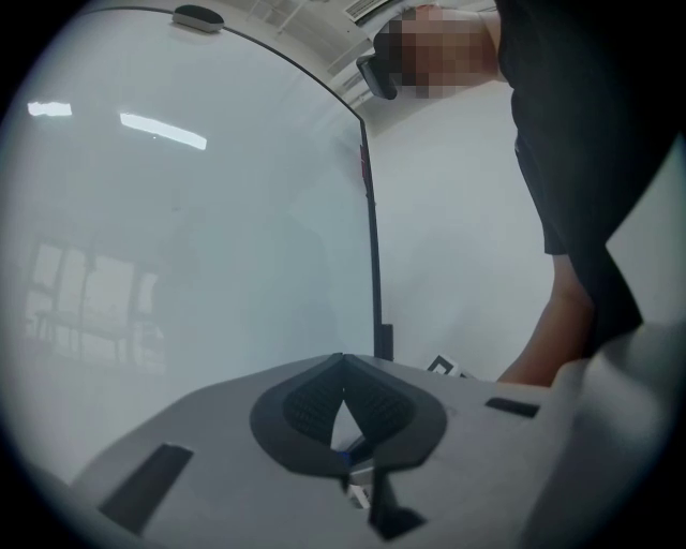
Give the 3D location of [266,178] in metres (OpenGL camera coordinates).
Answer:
(-0.088, 0.111, -0.160)

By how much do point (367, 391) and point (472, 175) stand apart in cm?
103.0

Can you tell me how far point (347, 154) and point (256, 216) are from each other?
0.251m

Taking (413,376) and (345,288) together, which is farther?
(345,288)

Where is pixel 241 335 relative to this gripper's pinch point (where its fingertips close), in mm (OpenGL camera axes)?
(-97, 0, -14)

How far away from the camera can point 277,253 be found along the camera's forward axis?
161mm

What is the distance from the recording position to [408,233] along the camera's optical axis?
81.2 centimetres

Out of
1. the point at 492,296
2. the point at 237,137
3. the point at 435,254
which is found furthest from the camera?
the point at 435,254

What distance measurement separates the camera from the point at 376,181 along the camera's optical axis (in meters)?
1.006

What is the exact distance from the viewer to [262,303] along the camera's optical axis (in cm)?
14.3

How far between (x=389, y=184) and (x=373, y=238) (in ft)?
2.860

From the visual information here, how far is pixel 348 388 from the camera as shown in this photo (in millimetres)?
96

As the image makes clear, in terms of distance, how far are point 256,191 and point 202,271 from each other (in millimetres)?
100

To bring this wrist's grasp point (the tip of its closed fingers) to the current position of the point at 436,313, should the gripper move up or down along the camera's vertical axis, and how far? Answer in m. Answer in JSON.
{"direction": "down", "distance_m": 0.121}

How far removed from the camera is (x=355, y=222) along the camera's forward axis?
263mm

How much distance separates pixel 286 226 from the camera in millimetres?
173

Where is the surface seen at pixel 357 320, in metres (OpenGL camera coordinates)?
(0.021, -0.066, -0.230)

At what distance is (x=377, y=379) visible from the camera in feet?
0.239

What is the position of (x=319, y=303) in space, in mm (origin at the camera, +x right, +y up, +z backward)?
(-28, -35, -191)

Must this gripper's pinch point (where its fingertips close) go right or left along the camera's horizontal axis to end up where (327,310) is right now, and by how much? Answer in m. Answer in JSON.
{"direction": "left", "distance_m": 0.027}

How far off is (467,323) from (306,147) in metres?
0.787

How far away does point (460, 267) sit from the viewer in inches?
24.65

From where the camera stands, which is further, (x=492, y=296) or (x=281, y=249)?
(x=492, y=296)

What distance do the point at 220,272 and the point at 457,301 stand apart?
0.783 metres

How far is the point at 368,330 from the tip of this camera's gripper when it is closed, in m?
0.138

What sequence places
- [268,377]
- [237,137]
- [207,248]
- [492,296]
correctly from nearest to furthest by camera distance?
1. [268,377]
2. [207,248]
3. [237,137]
4. [492,296]
